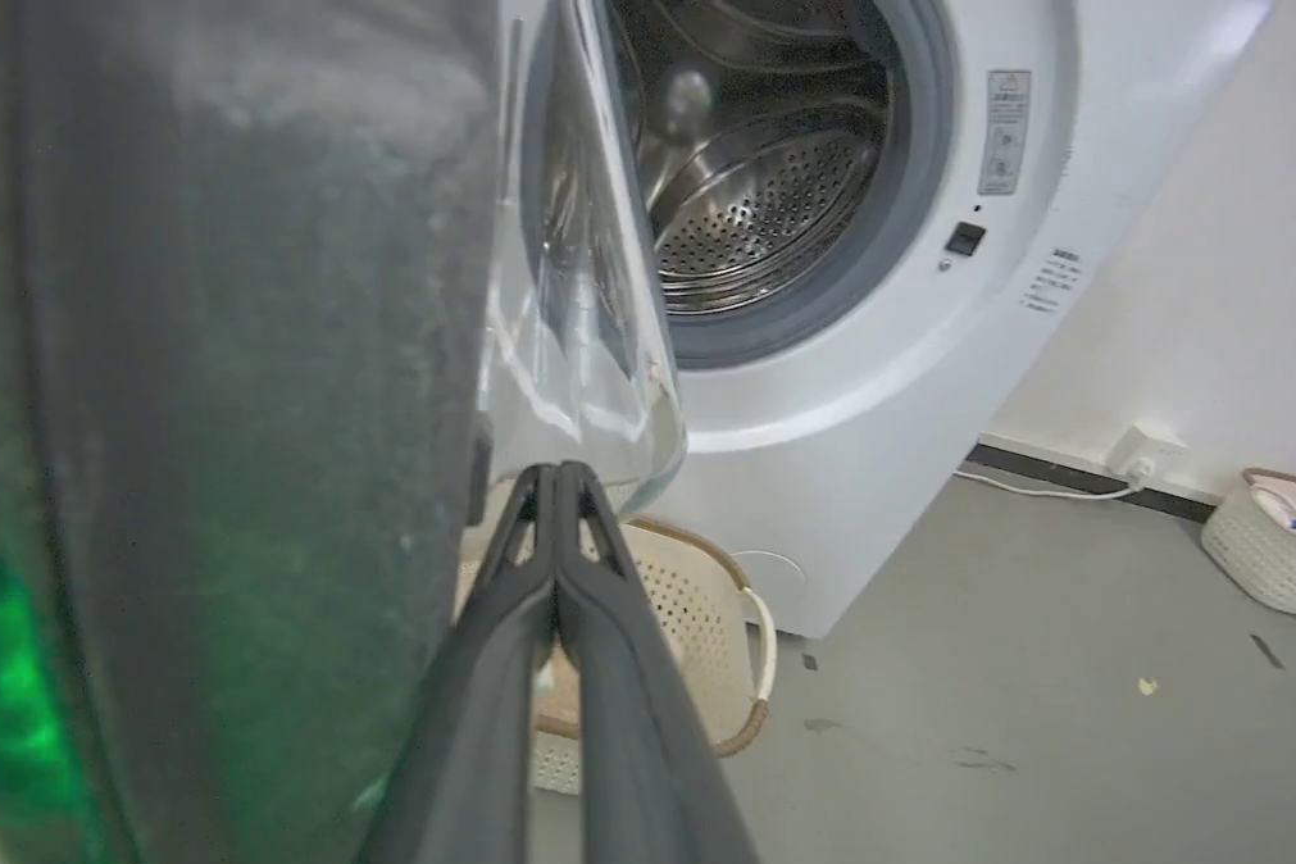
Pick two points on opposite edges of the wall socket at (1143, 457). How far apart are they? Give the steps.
True span ≈ 10.5 cm
Edges: (1124, 477), (1169, 432)
Span in pixels = √((1169 - 1124)² + (477 - 432)²) = 64 px
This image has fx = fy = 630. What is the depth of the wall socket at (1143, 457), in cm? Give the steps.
Distance from the camera = focal length × true span / span in pixels = 630 × 10.5 / 64 = 103.4 cm
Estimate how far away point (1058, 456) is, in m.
1.12
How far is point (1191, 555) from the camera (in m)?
1.07
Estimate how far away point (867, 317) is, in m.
0.51
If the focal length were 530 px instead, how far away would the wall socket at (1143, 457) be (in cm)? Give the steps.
Distance from the camera = focal length × true span / span in pixels = 530 × 10.5 / 64 = 87.0 cm
